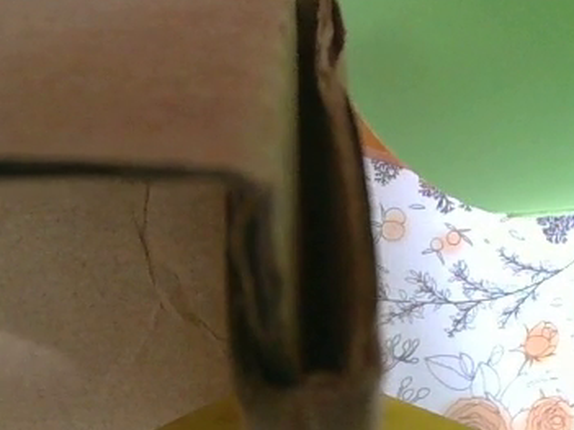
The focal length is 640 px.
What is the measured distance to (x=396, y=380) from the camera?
28.9cm

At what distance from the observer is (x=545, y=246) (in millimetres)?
307

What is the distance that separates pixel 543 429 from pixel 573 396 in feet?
0.071

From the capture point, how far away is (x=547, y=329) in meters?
0.307

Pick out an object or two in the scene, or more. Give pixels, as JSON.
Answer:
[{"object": "folded double wall", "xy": [311, 270]}]

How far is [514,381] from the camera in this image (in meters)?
0.303

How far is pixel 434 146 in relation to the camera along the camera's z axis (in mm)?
99

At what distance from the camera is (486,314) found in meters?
0.300

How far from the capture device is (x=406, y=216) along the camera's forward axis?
0.953 feet

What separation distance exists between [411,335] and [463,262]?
4.2 centimetres

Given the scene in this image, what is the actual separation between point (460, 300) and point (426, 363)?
3.3 centimetres

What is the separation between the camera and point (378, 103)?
101 mm

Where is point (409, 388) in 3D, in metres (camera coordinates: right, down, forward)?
(0.055, 0.077, 0.291)

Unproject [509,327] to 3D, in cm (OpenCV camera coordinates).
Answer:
(10.5, 5.3, 30.2)

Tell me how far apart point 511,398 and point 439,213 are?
94mm
